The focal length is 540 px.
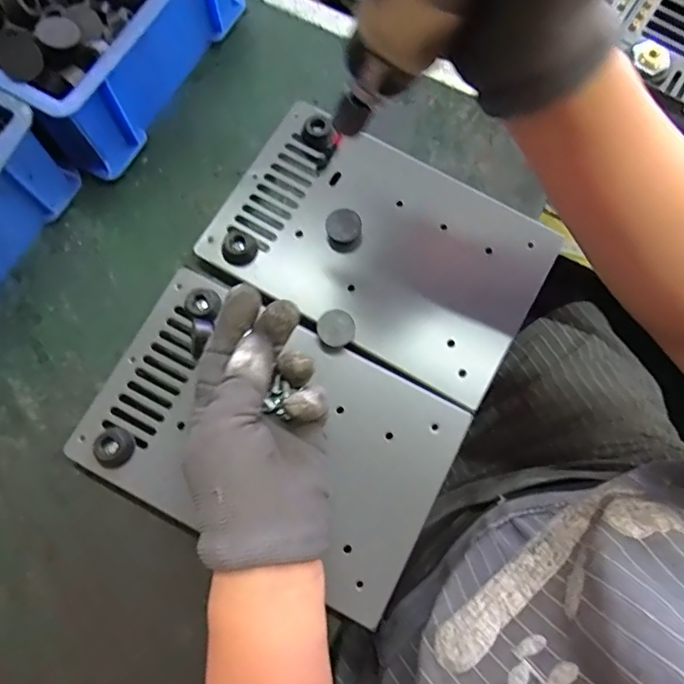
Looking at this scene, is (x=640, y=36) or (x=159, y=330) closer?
(x=159, y=330)

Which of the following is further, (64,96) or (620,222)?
(64,96)

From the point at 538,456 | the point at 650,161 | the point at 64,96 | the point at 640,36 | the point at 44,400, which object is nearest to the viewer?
the point at 650,161

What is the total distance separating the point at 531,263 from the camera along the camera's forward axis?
1.283 feet

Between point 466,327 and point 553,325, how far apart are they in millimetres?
226

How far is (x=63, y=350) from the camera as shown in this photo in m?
0.39

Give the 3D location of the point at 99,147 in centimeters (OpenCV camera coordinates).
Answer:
(-17.5, -14.0, 38.9)

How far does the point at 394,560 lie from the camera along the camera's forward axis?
343 mm

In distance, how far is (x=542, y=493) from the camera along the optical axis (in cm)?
43.1

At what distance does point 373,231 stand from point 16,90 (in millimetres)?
244

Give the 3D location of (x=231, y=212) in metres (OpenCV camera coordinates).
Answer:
(-0.082, -0.096, 0.397)

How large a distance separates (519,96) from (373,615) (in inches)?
11.72

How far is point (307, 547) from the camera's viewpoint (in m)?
0.26

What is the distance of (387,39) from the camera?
0.22m

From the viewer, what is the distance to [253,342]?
11.45 inches

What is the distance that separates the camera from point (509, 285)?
0.39 metres

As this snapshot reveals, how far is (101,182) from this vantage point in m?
0.41

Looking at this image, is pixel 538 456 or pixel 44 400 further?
pixel 538 456

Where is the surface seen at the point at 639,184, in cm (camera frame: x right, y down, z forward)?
(14.0, -7.4, 25.4)

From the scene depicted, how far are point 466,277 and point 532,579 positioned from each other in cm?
20.1

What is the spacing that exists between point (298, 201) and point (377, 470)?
202mm

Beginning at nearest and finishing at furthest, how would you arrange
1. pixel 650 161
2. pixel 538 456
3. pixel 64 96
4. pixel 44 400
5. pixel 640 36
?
pixel 650 161
pixel 64 96
pixel 44 400
pixel 640 36
pixel 538 456

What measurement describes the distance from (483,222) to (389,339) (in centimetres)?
11.2
